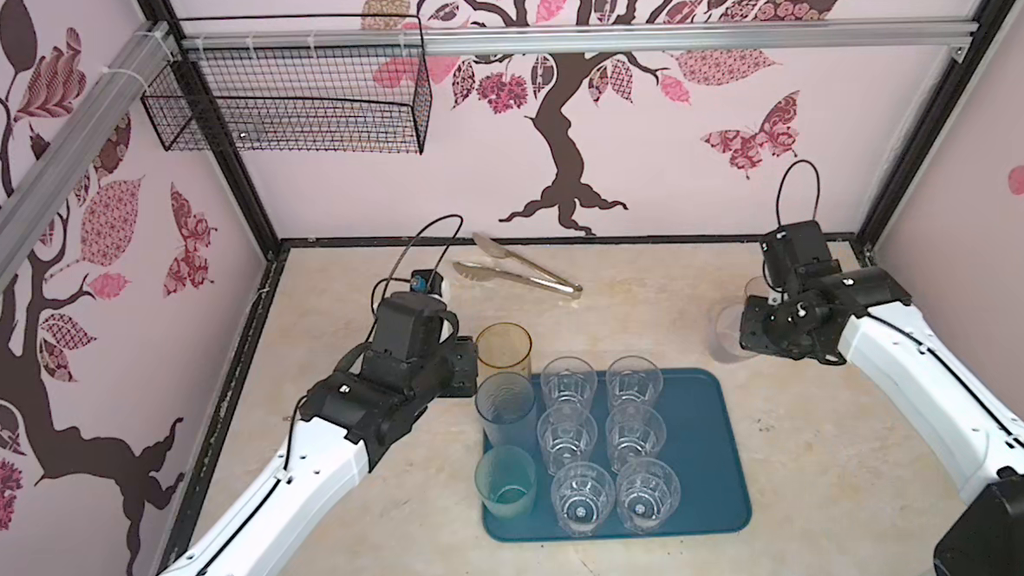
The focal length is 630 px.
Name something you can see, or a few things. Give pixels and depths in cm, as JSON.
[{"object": "grey blue plastic cup", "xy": [505, 402], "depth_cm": 92.1}, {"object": "clear tumbler glass", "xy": [631, 431], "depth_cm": 94.5}, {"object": "green plastic cup", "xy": [505, 475], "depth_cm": 86.8}, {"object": "clear glass near pink", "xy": [567, 382], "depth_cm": 101.1}, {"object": "clear glass", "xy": [648, 492], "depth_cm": 89.8}, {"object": "metal serving tongs", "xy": [485, 242], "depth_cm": 118.9}]
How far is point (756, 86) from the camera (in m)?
1.039
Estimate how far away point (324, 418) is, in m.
0.533
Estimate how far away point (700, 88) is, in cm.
104.3
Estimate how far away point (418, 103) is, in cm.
83.0
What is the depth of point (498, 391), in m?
0.898
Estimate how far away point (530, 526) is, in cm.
87.6
